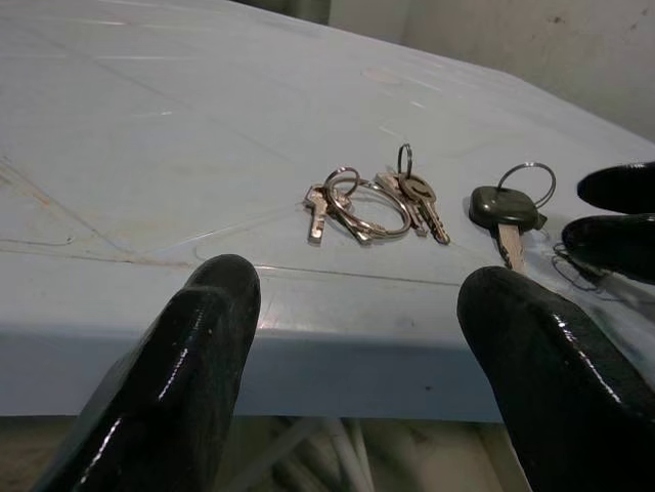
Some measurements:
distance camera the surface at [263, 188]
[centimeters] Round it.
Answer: 20 cm
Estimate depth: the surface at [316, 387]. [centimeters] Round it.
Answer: 14 cm
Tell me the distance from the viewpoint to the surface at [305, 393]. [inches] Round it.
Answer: 5 in
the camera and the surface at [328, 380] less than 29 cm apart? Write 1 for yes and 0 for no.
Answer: 1
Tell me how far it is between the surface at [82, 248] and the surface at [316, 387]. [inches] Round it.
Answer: 4 in
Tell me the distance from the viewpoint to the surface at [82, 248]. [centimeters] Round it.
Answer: 14 cm
